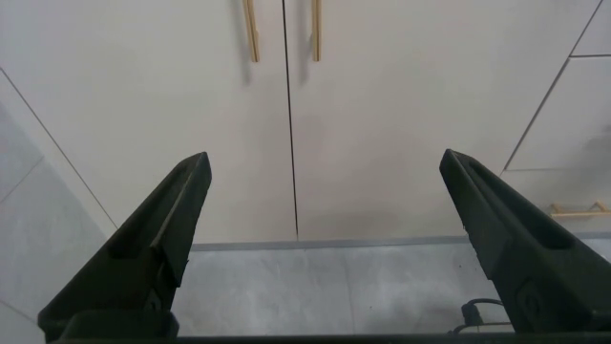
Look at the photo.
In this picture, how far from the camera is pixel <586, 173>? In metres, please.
I'd say 0.564 m.
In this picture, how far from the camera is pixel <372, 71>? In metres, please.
I'd say 0.408 m.
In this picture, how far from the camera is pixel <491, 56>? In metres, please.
I'd say 0.402 m.
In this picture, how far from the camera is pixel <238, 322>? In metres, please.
I'd say 0.661 m.
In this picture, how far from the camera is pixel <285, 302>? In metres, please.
I'd say 0.688 m.
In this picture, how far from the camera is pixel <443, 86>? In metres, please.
I'd say 0.428 m.
